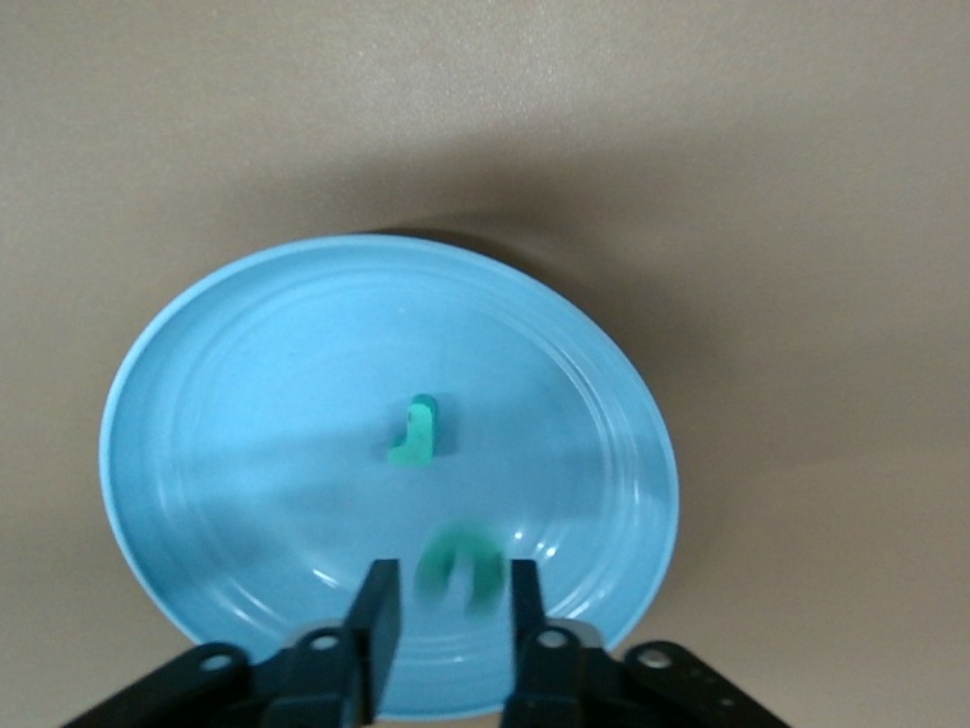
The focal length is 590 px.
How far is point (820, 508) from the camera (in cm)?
22.3
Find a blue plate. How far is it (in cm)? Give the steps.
Pixel: (261, 398)
Endpoints: (124, 360), (662, 579)
Apparent size = √((662 - 124)² + (579 - 360)²) = 581 px
True size ≈ 19.2 cm
Depth = focal length · true size / apparent size = 590 · 19.2 / 581 = 19.5 cm
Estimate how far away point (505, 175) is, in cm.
18.1
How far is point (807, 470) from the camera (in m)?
0.22
